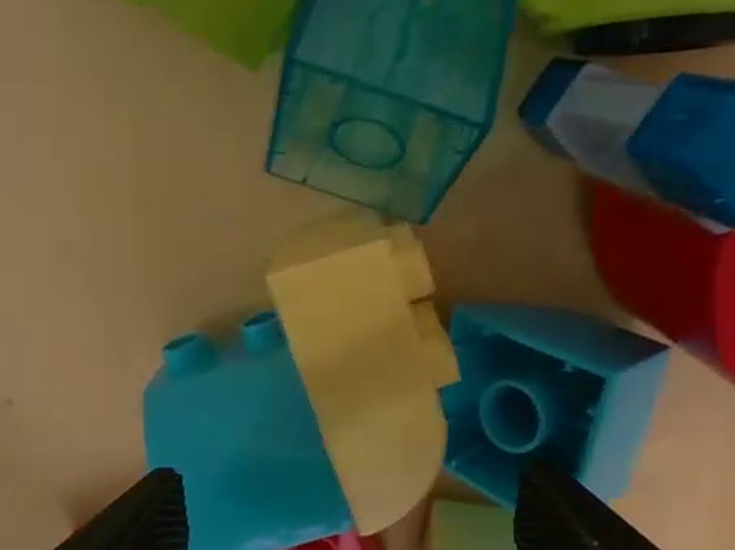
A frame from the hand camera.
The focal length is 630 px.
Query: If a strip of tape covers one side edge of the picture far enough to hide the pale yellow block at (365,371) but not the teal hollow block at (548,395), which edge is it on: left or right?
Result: Left
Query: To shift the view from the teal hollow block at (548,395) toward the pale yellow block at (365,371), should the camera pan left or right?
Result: Left
